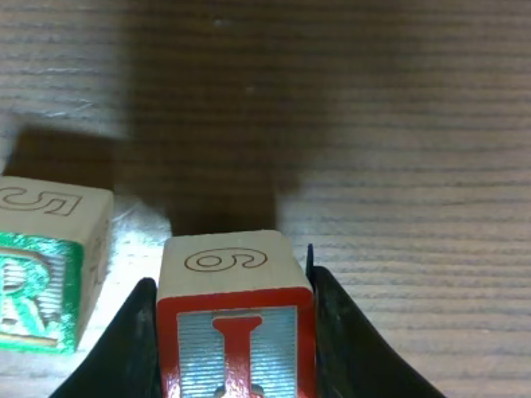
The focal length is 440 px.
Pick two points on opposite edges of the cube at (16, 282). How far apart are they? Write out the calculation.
Real size ≈ 4.0 cm
Edges: (10, 349), (27, 179)
Size in the image = sqrt((27 - 10)^2 + (349 - 179)^2) = 171 px
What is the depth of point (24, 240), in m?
0.086
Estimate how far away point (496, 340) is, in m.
0.133
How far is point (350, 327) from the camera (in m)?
0.069
